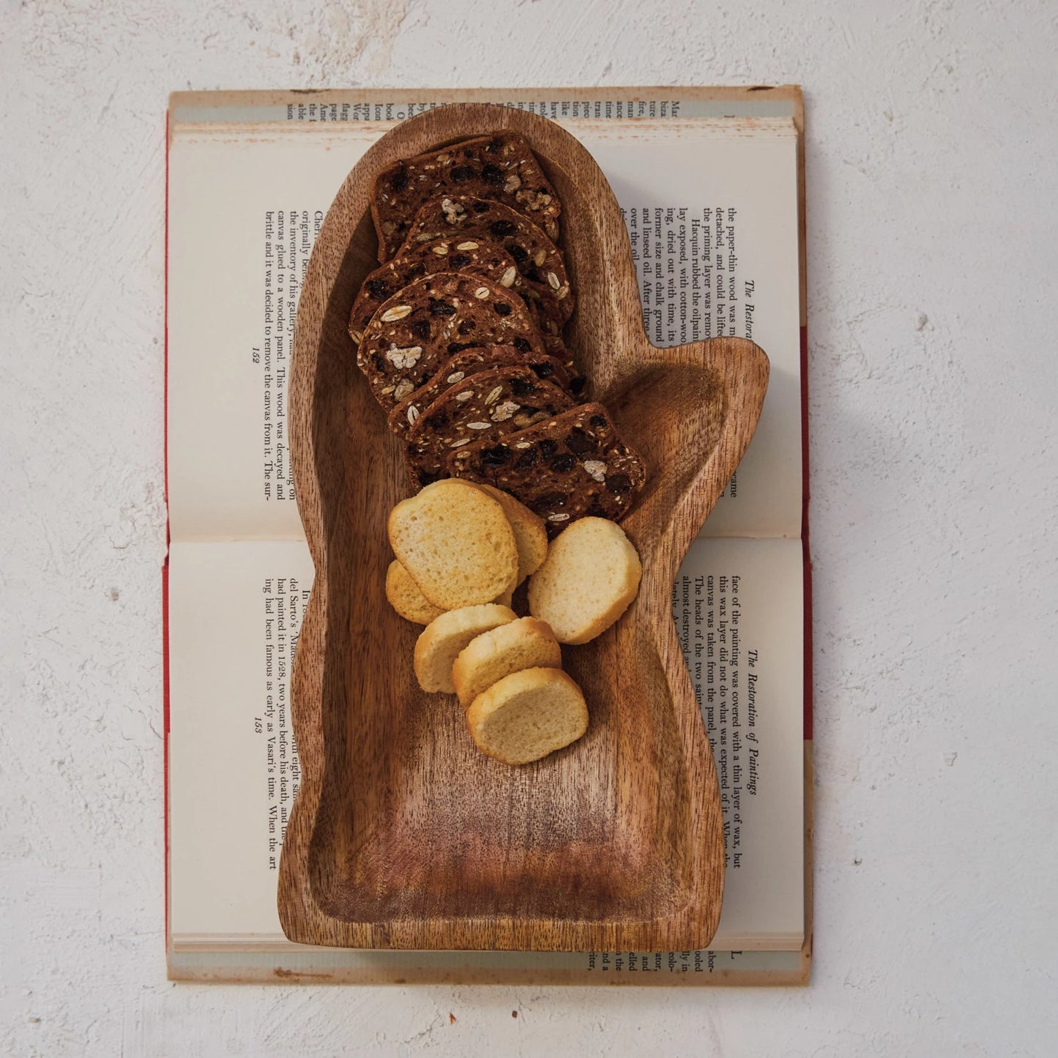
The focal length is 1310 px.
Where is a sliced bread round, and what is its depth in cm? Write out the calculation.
Position in the image: (454, 544)
Edges: (411, 497), (501, 592)
Span in the image = √((501 - 411)² + (592 - 497)²) = 131 px
Real span ≈ 4.2 cm
Distance = focal length · real span / span in the image = 1310 · 4.2 / 131 = 42.0 cm
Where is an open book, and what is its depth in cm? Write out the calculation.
Position in the image: (261, 559)
Edges: (420, 977), (509, 95)
Span in the image = √((509 - 420)² + (977 - 95)²) = 886 px
Real span ≈ 32.0 cm
Distance = focal length · real span / span in the image = 1310 · 32.0 / 886 = 47.3 cm
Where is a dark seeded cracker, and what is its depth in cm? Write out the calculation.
Position in the image: (560, 468)
Edges: (449, 461), (644, 472)
Span in the image = √((644 - 449)² + (472 - 461)²) = 195 px
Real span ≈ 6.3 cm
Distance = focal length · real span / span in the image = 1310 · 6.3 / 195 = 42.3 cm
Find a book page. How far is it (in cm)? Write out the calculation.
Position in the image: (278, 220)
Edges: (168, 326), (794, 263)
Span in the image = √((794 - 168)² + (326 - 263)²) = 629 px
Real span ≈ 22.7 cm
Distance = focal length · real span / span in the image = 1310 · 22.7 / 629 = 47.3 cm
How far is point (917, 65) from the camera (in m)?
0.48
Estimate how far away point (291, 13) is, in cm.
48.0
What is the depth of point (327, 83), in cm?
47.8
